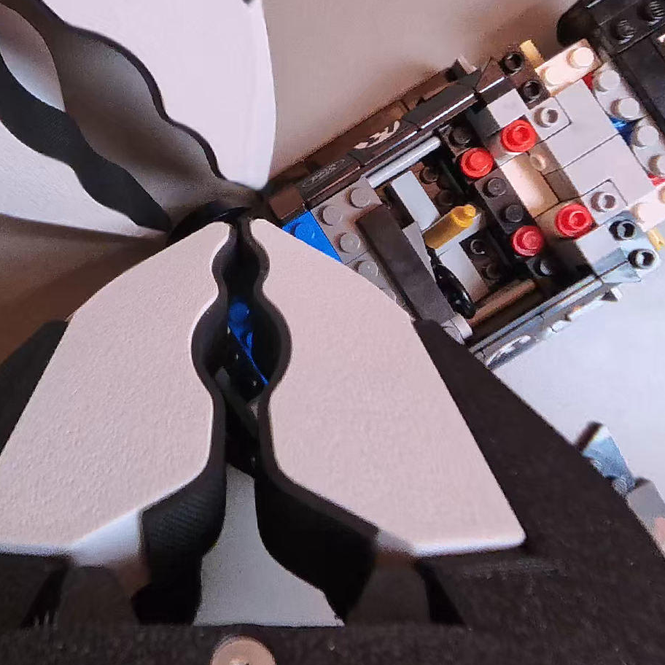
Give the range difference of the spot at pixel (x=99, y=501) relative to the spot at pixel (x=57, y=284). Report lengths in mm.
-93

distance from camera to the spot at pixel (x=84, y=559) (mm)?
63

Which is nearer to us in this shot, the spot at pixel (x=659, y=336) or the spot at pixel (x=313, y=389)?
spot at pixel (x=313, y=389)

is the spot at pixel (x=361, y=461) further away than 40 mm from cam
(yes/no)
Yes.

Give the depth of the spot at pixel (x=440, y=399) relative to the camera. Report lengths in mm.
86

